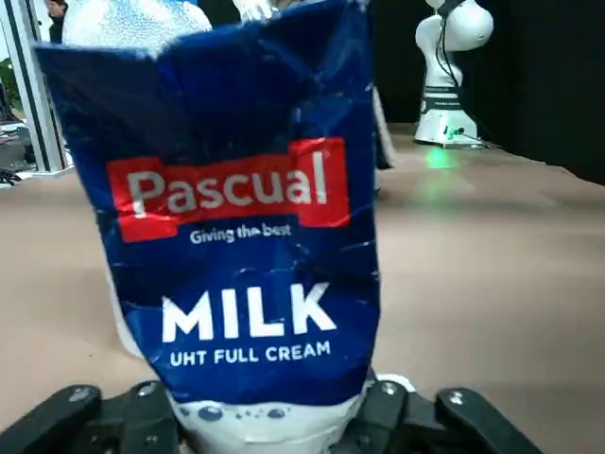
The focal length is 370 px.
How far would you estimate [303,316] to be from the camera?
81 mm

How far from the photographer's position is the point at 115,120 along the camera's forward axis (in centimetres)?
7.1

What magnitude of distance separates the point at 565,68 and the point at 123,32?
1.106 metres

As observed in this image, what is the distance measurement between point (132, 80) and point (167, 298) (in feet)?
0.145

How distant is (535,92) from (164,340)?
125.0 centimetres

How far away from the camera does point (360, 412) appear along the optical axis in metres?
0.087

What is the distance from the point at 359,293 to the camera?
0.267ft

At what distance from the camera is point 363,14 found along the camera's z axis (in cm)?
6.5

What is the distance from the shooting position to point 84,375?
0.249 metres

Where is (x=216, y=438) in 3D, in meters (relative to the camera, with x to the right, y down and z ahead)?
(-0.020, 0.047, 0.084)

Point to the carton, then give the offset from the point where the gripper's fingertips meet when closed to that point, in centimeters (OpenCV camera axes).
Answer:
[241, 235], offset (-0.5, -5.0, -7.8)

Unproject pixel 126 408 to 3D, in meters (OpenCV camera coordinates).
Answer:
(-0.048, 0.048, 0.099)

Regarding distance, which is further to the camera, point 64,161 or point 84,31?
point 64,161

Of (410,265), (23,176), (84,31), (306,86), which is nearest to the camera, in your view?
(306,86)

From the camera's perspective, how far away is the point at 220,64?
6.7cm

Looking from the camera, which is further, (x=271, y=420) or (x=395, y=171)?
(x=395, y=171)

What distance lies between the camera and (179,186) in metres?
0.076

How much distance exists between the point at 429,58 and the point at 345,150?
1280mm
